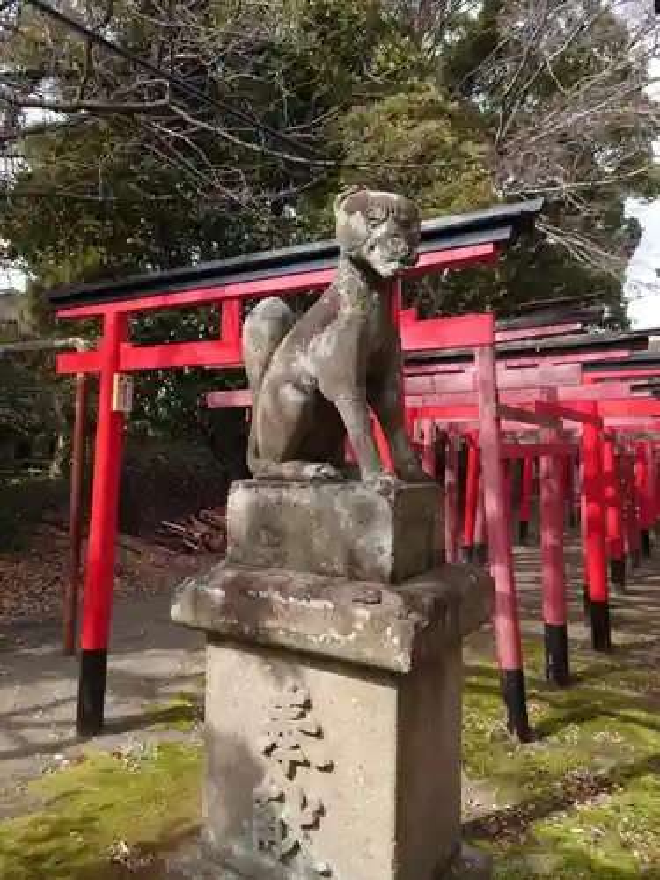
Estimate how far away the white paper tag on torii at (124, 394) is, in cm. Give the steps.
Opposite edges: (124, 374), (122, 413)
True span ≈ 31.0 cm
Span in pixels = √((124 − 122)² + (413 − 374)²) = 39 px
Focal length ≈ 670 px
Distance from the camera = focal length × true span / span in pixels = 670 × 31.0 / 39 = 532.6 cm
